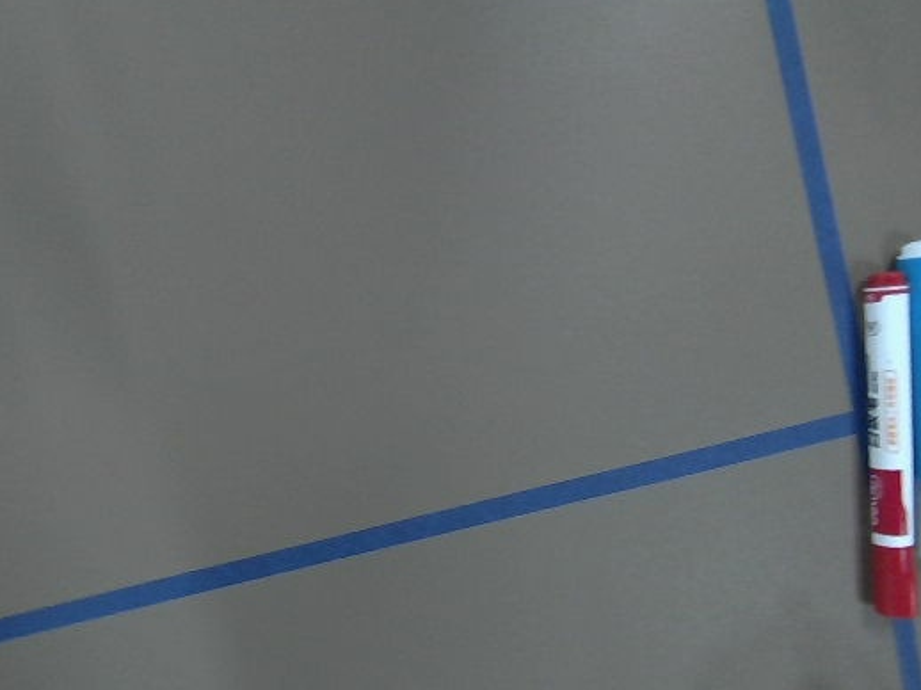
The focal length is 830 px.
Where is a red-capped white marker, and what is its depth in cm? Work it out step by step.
Pixel: (888, 288)
Opposite edges: (885, 273), (895, 618)
Apparent size = √((895 - 885)² + (618 - 273)²) = 345 px
Real size ≈ 15.3 cm
Distance from the camera = focal length · real size / apparent size = 830 · 15.3 / 345 = 36.8 cm
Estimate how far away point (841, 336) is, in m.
0.357
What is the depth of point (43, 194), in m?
0.345
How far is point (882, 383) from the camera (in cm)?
35.7
